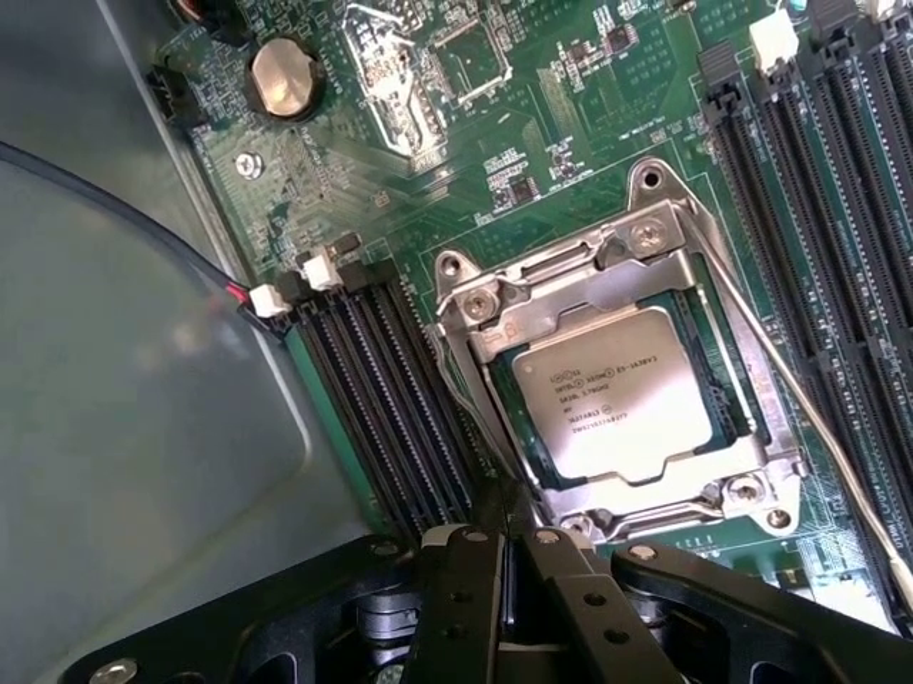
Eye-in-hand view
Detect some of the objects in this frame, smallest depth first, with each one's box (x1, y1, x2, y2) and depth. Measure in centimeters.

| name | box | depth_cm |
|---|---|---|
| green motherboard | [158, 0, 889, 626] | 14.3 |
| silver CPU processor | [512, 308, 712, 483] | 14.6 |
| metal CPU socket bracket | [435, 158, 807, 543] | 14.6 |
| black memory slot | [300, 323, 421, 536] | 18.4 |

